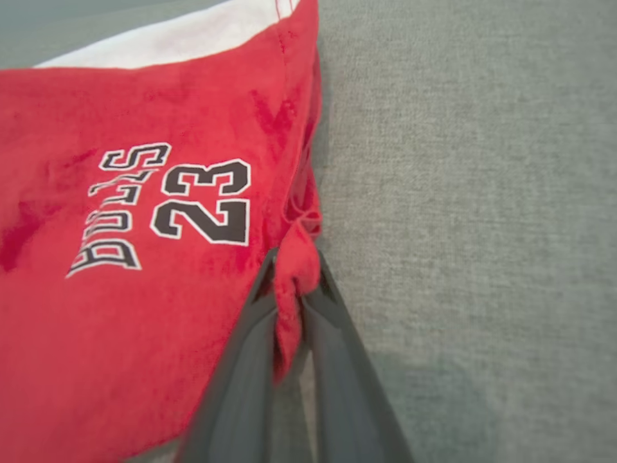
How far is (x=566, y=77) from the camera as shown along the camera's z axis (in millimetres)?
120

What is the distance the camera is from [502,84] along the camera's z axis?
4.83 inches

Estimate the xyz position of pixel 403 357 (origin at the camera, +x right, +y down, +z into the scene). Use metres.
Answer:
(0.025, 0.034, 0.086)

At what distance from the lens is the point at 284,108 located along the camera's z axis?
0.118 m

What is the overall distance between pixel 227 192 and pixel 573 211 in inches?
4.19

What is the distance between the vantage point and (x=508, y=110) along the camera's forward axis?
0.382 ft

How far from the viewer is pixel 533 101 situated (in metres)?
0.117

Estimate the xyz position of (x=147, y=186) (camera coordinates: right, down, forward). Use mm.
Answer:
(-59, -17, 112)

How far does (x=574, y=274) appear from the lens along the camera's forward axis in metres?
0.090

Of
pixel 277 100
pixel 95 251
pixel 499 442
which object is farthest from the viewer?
pixel 277 100

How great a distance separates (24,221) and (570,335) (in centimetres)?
17.9

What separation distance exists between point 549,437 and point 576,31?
15.1 cm

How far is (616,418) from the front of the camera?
2.95 inches

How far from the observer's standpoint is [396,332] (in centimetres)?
8.9

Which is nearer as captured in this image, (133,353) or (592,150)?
(133,353)

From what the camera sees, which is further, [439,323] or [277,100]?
[277,100]

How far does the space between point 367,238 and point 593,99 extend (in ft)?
0.311

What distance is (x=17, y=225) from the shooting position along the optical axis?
0.361 ft

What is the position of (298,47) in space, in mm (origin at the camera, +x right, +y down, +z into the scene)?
(-4, -72, 124)

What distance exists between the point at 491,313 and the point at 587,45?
0.391ft

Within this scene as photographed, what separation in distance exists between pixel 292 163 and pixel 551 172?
81 millimetres

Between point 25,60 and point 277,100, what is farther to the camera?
point 25,60

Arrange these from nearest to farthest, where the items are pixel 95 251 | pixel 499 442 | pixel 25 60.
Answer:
pixel 499 442 → pixel 95 251 → pixel 25 60
